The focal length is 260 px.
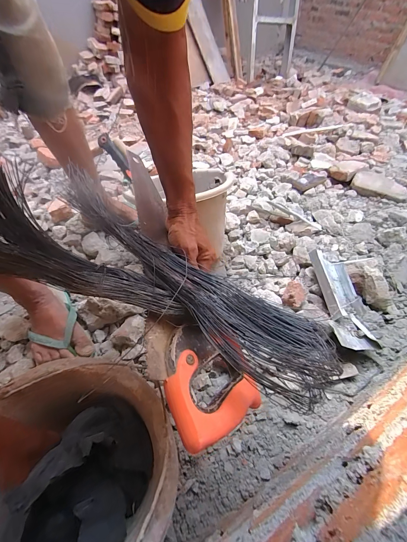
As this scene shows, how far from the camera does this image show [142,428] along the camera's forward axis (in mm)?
357

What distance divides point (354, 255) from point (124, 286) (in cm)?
71.7

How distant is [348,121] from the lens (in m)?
1.355

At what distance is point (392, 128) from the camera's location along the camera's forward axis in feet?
4.167

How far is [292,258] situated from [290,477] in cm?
56.1

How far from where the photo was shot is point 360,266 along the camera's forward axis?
648mm

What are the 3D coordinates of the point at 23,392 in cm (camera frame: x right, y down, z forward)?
(-24.0, 16.3, 34.4)

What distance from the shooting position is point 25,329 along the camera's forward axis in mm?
577

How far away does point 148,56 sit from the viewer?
0.961 feet

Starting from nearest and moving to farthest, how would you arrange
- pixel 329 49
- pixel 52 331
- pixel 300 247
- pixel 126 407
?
1. pixel 126 407
2. pixel 52 331
3. pixel 300 247
4. pixel 329 49

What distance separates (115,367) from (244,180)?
870 mm

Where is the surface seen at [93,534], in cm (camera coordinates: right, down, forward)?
(-11.9, 28.5, 27.8)

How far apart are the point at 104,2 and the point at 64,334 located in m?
2.164

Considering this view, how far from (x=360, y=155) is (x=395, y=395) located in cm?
121.3

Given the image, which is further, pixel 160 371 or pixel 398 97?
pixel 398 97

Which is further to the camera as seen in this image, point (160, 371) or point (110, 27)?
point (110, 27)

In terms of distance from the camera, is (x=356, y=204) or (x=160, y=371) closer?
(x=160, y=371)

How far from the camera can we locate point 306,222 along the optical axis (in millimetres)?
824

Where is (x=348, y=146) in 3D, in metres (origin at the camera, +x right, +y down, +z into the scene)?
(0.654, -0.562, 1.167)

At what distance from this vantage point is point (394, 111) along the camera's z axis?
4.749 feet

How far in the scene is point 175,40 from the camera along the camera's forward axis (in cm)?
29.7

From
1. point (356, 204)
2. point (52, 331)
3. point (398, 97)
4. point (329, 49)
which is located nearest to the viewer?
point (52, 331)

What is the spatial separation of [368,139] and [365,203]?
46.4 cm
